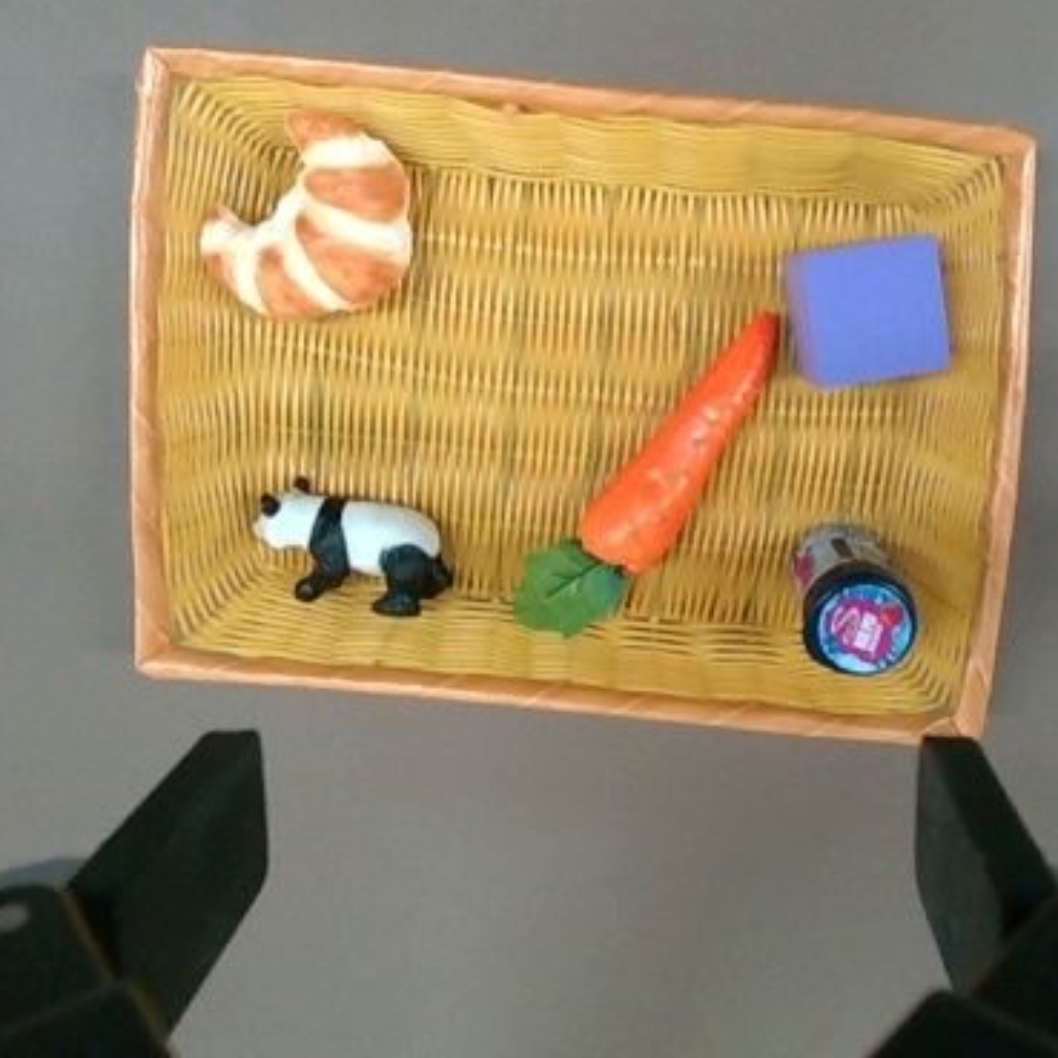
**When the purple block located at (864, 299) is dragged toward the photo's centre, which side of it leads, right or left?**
Left.

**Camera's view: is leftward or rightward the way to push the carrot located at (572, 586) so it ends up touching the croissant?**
Leftward.

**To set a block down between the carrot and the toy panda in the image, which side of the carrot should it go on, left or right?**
Left.

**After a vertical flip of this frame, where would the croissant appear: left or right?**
Left.

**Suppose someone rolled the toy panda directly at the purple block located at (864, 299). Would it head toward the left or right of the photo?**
Right.

